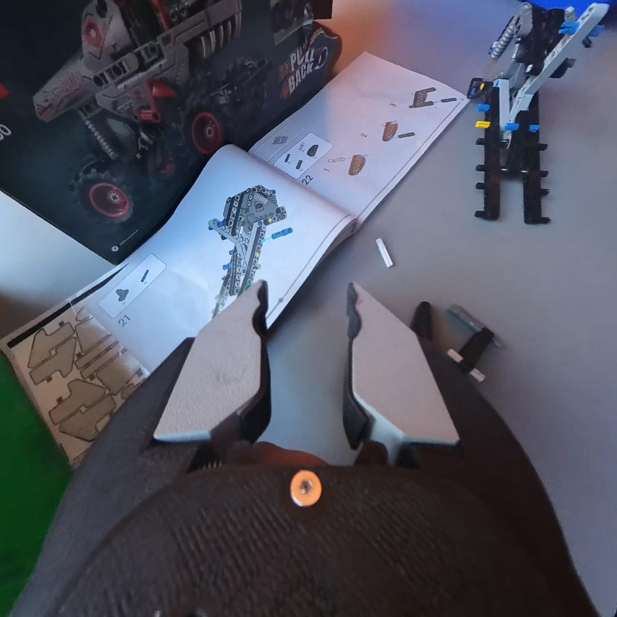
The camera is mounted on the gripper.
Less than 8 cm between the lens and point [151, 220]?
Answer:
no
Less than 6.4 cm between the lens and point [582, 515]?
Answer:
no
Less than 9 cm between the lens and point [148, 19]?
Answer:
no
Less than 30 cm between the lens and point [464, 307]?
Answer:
yes
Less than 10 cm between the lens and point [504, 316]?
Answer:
no
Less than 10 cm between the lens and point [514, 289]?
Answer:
no
